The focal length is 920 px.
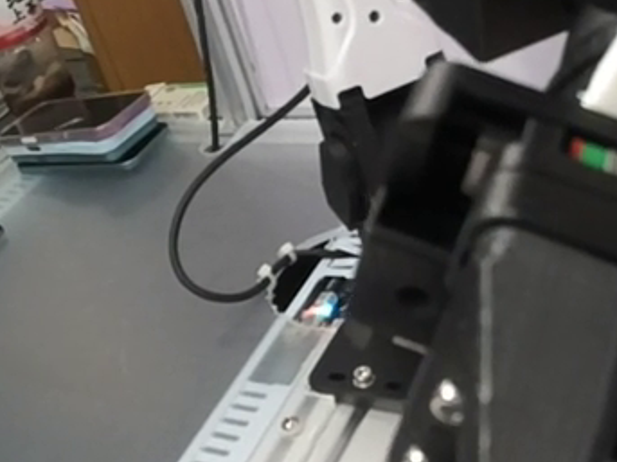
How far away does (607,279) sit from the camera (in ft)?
0.360

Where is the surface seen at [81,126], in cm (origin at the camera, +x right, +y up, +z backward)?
(-20.0, 9.2, -79.2)

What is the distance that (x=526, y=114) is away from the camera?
0.128m

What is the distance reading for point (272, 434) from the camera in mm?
487

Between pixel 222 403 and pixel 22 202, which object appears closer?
pixel 222 403

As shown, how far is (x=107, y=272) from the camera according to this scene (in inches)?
26.09

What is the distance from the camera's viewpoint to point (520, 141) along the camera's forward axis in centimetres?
12.5

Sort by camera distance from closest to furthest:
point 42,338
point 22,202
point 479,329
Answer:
1. point 479,329
2. point 42,338
3. point 22,202

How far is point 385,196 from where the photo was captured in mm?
141

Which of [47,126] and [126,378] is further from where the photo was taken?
[47,126]

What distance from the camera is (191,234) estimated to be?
67.6cm

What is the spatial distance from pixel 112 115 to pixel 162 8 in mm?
831

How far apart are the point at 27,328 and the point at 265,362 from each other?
19.7 centimetres

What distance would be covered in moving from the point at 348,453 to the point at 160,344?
0.165 m

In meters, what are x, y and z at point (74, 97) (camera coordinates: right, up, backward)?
(-0.224, 0.128, -0.860)

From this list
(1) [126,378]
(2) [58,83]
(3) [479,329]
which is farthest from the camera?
(2) [58,83]

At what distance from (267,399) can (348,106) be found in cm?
17.6

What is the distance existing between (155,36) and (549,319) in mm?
1570

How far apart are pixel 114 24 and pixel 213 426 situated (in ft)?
4.110

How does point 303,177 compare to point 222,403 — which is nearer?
point 222,403

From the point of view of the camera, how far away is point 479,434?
0.347 feet

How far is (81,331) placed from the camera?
2.005ft

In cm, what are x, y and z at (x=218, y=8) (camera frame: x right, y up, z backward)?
(-7.5, 18.5, -74.7)
